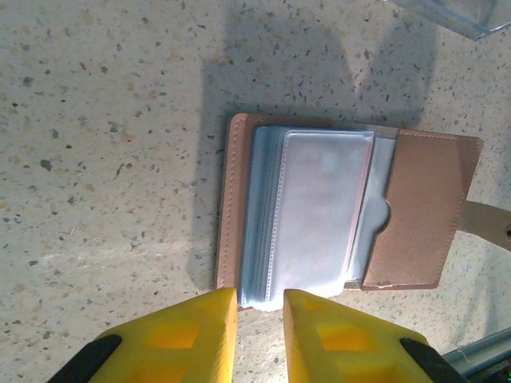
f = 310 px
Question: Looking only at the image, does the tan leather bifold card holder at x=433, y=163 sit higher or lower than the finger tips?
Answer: higher

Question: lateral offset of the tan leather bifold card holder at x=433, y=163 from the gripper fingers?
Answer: right 10.1 cm

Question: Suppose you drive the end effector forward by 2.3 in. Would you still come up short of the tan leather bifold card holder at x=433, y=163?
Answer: yes

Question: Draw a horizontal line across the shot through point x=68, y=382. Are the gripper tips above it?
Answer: yes

